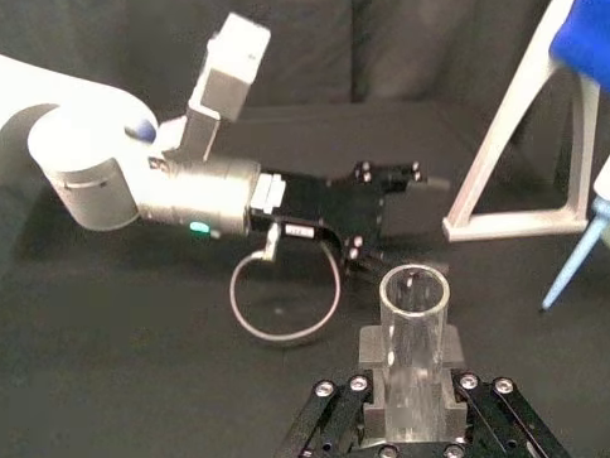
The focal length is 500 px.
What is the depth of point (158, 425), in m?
0.336
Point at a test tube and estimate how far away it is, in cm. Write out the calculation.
Pixel: (415, 293)
Edge pixels: (385, 352), (441, 352)
Apparent size = 441 − 385 = 56 px
Actual size ≈ 1.6 cm
Depth = focal length × actual size / apparent size = 500 × 1.6 / 56 = 14.3 cm
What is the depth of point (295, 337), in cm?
37.4
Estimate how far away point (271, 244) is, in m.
0.353
